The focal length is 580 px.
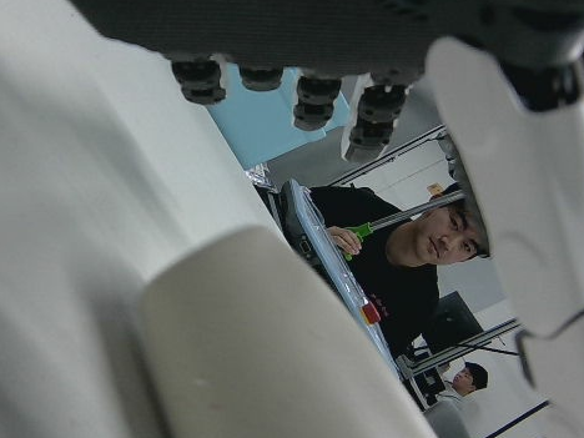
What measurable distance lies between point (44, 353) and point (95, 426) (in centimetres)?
2.4

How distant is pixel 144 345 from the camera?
19.9 centimetres

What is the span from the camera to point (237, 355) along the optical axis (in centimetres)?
16.4

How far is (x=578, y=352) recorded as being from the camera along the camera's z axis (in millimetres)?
83

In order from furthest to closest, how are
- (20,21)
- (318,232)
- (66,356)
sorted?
(318,232), (20,21), (66,356)

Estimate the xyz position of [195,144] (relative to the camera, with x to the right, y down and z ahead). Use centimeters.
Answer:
(-7.2, -5.6, 42.3)

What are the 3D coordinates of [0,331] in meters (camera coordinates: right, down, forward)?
(-0.069, 0.027, 0.134)

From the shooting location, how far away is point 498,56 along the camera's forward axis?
72 millimetres

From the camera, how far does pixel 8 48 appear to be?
20.8 cm

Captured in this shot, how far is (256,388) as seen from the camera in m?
0.16

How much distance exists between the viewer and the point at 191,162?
385 millimetres

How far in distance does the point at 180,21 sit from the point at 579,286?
0.07m

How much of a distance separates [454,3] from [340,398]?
116 mm

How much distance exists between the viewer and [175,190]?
0.32 meters

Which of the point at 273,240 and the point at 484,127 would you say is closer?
the point at 484,127

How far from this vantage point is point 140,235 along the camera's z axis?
243 mm

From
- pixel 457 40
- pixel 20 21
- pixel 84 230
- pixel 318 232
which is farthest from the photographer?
pixel 318 232

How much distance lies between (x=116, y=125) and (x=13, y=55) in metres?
0.07

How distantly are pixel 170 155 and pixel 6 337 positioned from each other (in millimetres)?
221

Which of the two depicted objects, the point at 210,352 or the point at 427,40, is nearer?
the point at 427,40

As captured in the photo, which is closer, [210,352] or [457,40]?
[457,40]

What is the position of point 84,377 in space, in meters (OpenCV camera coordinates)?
(-0.058, 0.044, 0.157)
